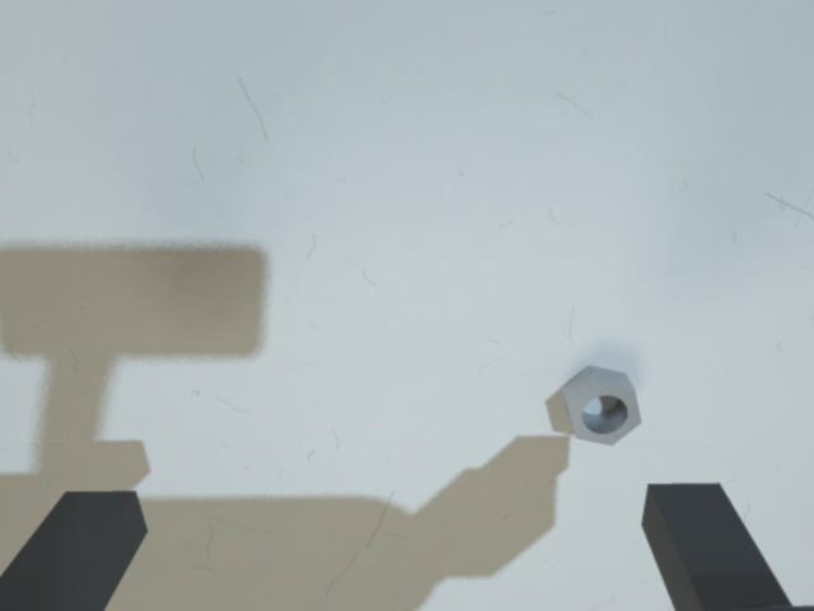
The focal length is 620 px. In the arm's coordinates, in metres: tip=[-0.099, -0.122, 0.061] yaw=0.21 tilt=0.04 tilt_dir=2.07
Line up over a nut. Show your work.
Nut: pixel (608, 420)
Where the gripper would land: (405, 393)
Offset right in the image ≈ 0.051 m
Offset up in the image ≈ -0.007 m
Image right, in the arm's axes = (cos(yaw), sin(yaw)) = (cos(0.21), sin(0.21)) = (0.978, 0.208)
Image up, in the arm's axes = (-sin(yaw), cos(yaw)) = (-0.208, 0.978)
Move = offset right × image right + offset up × image up = 0.051 × (0.978, 0.208) + (-0.007) × (-0.208, 0.978) = (0.051, 0.004) m
New position = tip + move = (-0.099, -0.122) + (0.051, 0.004) = (-0.048, -0.118) m
Distance to move = √(0.051² + 0.004²) = 0.051 m
Lined up already (within 0.02 m)? 0.051 ≥ 0.02, so no
